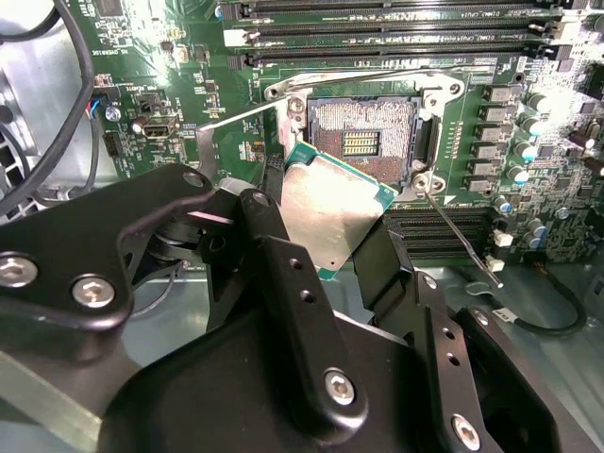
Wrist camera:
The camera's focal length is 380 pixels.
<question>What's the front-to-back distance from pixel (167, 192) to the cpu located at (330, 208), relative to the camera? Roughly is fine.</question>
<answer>Around 50 mm.</answer>
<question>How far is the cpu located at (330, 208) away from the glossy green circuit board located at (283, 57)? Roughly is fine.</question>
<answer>Around 84 mm.</answer>
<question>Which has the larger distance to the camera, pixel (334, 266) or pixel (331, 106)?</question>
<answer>Pixel (331, 106).</answer>
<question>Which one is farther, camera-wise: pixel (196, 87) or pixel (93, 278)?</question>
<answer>Pixel (196, 87).</answer>
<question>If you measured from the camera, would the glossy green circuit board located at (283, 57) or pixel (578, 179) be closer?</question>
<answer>The glossy green circuit board located at (283, 57).</answer>
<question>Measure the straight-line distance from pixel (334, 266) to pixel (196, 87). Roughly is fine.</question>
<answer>Around 116 mm.</answer>
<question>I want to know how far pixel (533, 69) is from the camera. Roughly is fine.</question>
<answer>Around 187 mm.</answer>
